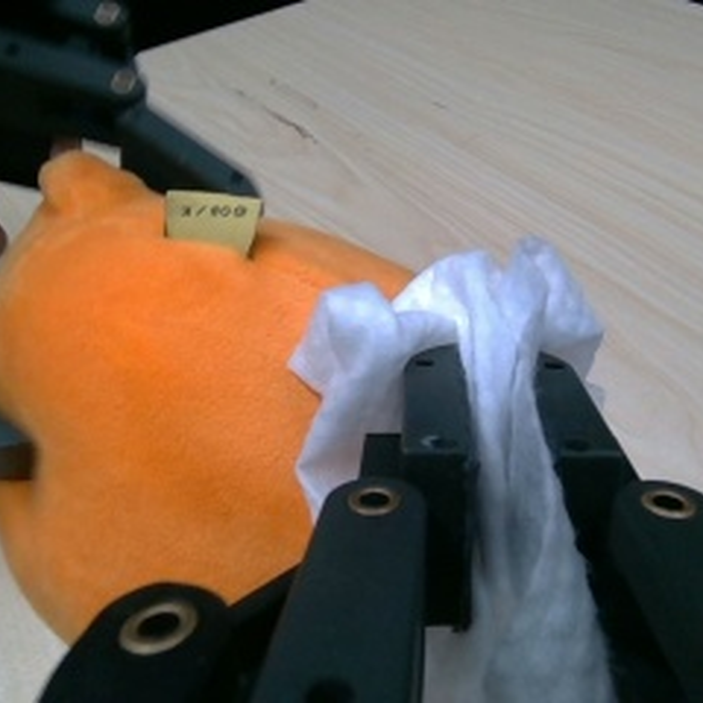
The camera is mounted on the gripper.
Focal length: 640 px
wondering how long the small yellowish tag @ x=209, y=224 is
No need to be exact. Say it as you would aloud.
seventeen millimetres
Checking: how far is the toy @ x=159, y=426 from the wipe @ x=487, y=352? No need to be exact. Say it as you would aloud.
fifty millimetres
